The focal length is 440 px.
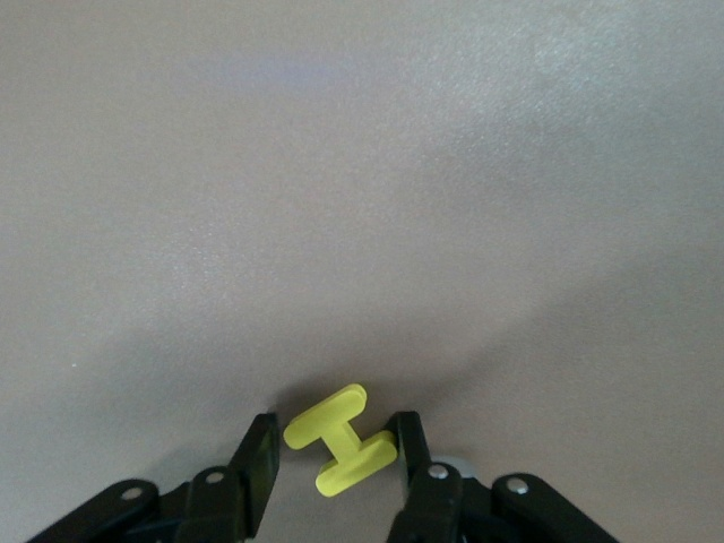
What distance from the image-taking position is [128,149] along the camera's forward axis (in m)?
0.154

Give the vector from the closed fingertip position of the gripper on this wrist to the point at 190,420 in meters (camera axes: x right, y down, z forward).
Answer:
(-0.055, -0.004, 0.000)

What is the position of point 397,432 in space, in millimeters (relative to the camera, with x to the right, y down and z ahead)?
(12, 56, 153)

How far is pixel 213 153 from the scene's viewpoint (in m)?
0.152

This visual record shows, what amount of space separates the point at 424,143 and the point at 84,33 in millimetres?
124

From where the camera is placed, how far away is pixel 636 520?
6.03 inches

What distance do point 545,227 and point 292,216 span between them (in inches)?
3.37

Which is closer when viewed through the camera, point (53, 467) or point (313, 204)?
point (313, 204)

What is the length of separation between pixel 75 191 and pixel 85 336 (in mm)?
54

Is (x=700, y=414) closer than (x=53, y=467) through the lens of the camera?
Yes

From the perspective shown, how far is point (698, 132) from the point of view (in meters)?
0.138

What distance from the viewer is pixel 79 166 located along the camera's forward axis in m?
0.157

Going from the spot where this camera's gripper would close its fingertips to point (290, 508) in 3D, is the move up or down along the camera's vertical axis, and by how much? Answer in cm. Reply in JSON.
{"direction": "down", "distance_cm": 2.9}

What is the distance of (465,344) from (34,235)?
0.162m

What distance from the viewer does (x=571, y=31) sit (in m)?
0.138

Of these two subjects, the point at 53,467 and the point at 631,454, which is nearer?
the point at 631,454

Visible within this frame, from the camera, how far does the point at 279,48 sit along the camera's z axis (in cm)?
14.6

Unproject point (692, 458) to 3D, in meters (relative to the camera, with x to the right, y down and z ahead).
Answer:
(0.113, 0.064, 0.149)

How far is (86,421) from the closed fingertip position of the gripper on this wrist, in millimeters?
97

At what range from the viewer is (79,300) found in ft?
0.532

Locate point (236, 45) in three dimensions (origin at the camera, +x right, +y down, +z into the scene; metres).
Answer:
(-0.043, -0.077, 0.147)

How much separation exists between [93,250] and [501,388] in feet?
0.510

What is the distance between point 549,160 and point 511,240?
29mm

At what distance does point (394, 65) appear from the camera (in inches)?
5.65

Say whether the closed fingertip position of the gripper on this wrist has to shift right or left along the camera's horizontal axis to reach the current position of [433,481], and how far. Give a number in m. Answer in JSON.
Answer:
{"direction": "right", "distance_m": 0.028}
